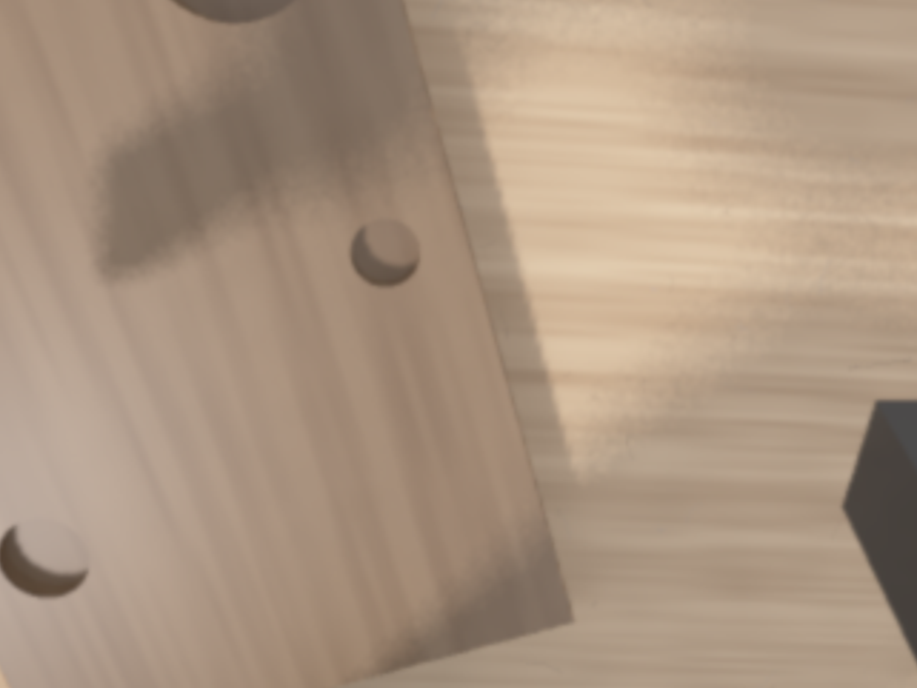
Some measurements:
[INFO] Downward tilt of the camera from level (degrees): 71
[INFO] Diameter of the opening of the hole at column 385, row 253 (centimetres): 1.1
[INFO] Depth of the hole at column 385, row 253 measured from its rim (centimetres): 0.4
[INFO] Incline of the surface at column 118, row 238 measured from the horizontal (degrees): 0
